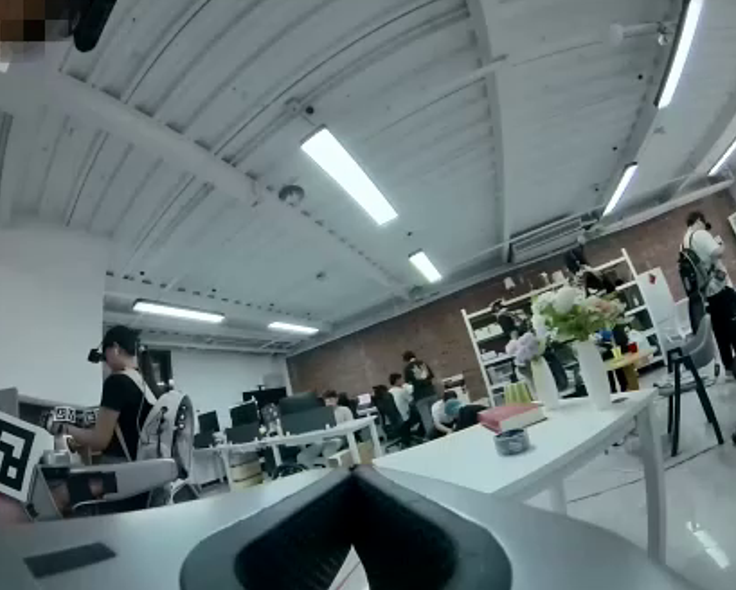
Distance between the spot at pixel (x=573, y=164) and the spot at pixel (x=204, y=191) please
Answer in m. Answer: 4.09 m
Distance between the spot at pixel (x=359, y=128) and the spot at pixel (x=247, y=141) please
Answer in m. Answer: 0.84 m
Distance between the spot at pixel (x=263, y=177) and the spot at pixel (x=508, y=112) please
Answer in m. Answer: 2.05 m
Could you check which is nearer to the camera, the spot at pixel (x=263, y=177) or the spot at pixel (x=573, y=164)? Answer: the spot at pixel (x=263, y=177)
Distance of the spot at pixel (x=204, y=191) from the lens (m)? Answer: 2.03 m
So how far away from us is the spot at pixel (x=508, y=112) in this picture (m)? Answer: 1.91 m
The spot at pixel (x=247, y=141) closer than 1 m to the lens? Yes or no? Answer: no
